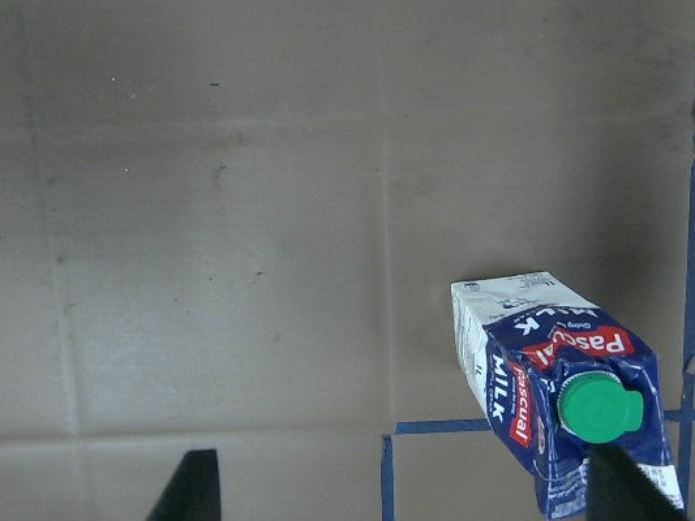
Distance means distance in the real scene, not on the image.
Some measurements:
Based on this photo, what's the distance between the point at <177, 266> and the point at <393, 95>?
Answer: 204 mm
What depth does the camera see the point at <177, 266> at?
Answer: 458 mm
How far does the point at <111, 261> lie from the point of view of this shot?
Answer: 457 mm
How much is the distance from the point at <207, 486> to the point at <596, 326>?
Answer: 236 mm
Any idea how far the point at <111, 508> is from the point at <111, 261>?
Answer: 204 mm
